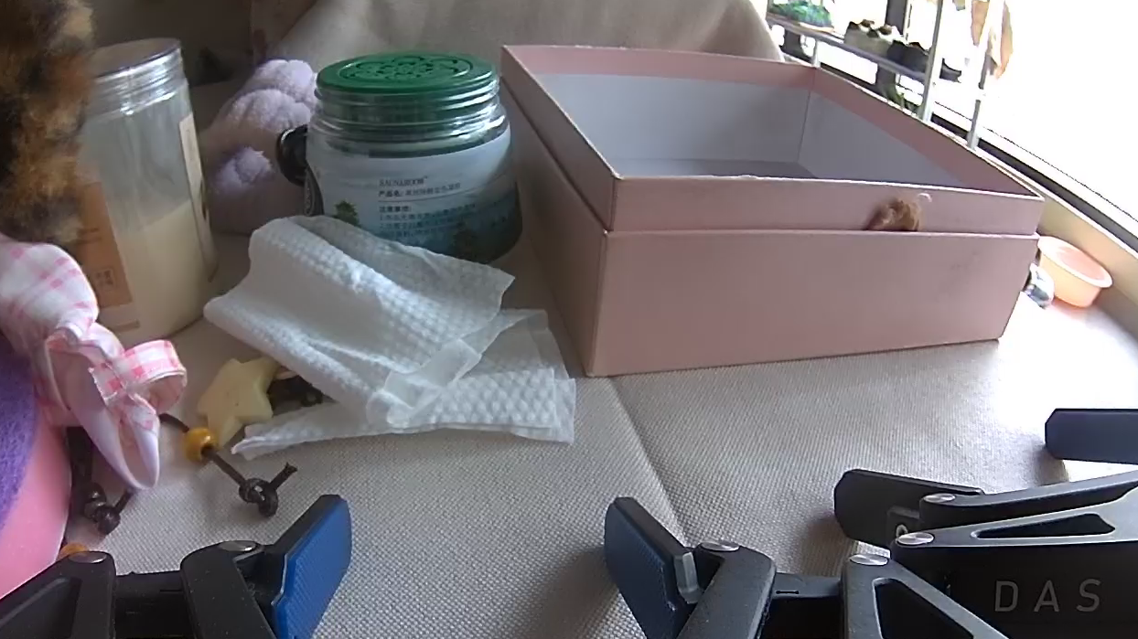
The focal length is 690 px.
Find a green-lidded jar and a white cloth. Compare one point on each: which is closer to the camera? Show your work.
Green-lidded jar: at (407, 151), depth ~ 21.6 cm
White cloth: at (407, 336), depth ~ 18.7 cm
Compare the depths: 18.7 < 21.6
Answer: white cloth
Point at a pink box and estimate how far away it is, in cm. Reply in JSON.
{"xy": [702, 196], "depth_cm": 18.5}
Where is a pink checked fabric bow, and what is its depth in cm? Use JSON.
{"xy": [97, 386], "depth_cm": 15.5}
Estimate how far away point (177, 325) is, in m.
0.238
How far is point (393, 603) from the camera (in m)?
0.149
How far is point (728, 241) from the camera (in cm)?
19.3
